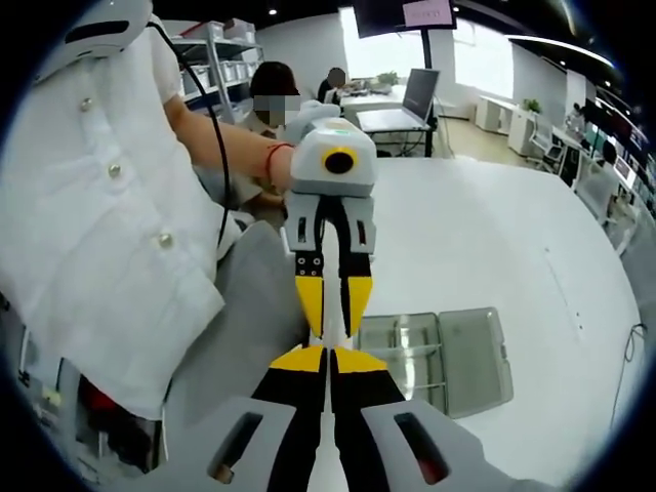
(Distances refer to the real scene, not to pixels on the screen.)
Between pixel (324, 245) and pixel (513, 231), the distance is 49 cm.
The picture puts pixel (347, 341) at a depth of 32 cm.
Depth-wise, pixel (239, 219) exceeds pixel (513, 231) by 49 cm.
The distance between the lens and pixel (324, 245) is 47 cm.
Judging by eye, pixel (141, 265) is 13 cm from the camera.
